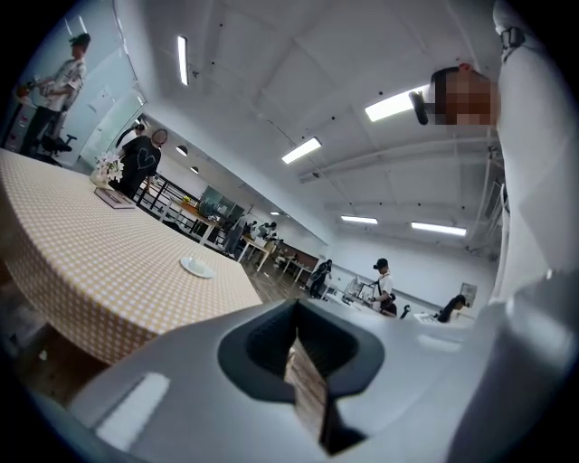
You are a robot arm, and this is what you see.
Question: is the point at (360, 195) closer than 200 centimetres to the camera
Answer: no

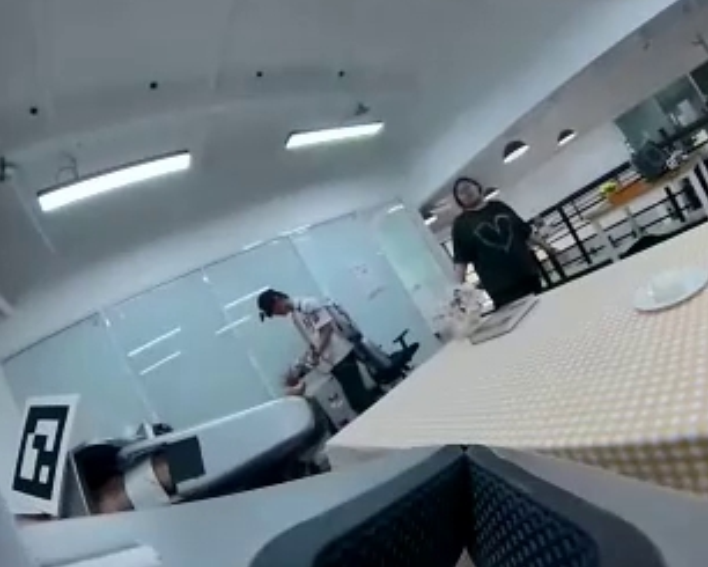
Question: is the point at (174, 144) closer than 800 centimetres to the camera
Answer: yes

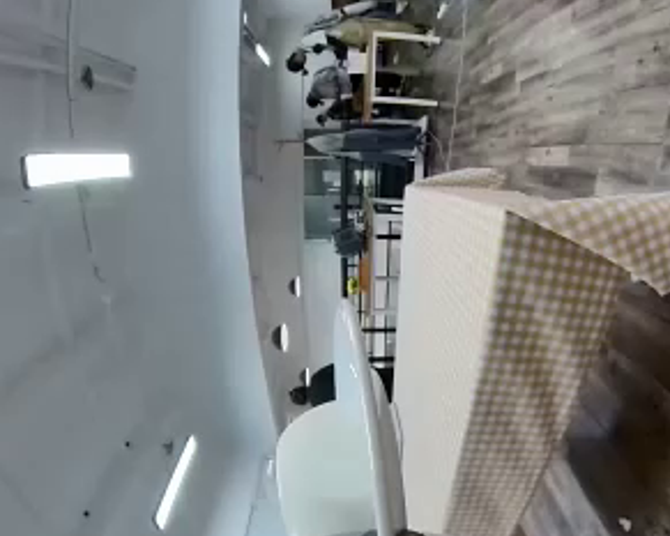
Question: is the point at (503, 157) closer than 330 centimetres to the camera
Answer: yes

